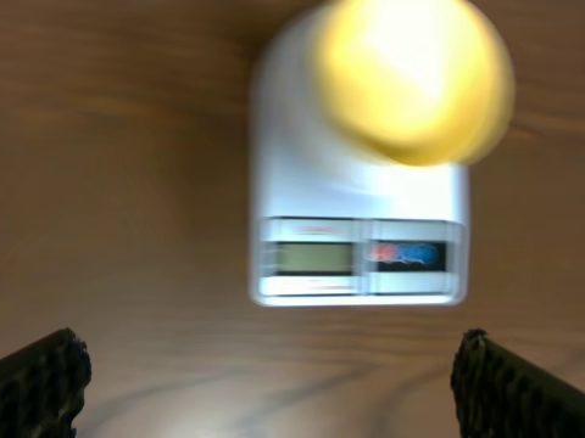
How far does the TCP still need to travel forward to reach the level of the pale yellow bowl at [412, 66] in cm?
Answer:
21.5 centimetres ahead.
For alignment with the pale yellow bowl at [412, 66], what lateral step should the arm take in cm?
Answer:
About 9.3 centimetres right.
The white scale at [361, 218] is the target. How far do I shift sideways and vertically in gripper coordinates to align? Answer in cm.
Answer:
Shift 6.1 centimetres right and 5.1 centimetres down.
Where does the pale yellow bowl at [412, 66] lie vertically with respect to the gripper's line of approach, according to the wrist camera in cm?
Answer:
Should be 4.8 centimetres up.
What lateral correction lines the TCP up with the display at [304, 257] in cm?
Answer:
It's 2.0 centimetres right.
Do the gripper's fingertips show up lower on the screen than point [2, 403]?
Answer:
No.
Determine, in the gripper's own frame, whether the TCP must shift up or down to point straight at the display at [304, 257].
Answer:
It's down in the gripper's frame.
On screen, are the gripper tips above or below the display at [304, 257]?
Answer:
The gripper tips appear below the display at [304, 257] in the picture.
